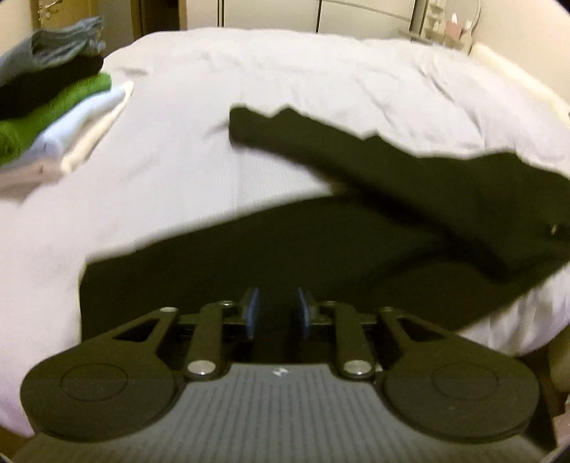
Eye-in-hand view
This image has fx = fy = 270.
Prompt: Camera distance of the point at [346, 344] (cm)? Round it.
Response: 7 cm.

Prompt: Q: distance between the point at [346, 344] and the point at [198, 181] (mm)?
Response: 244 mm.

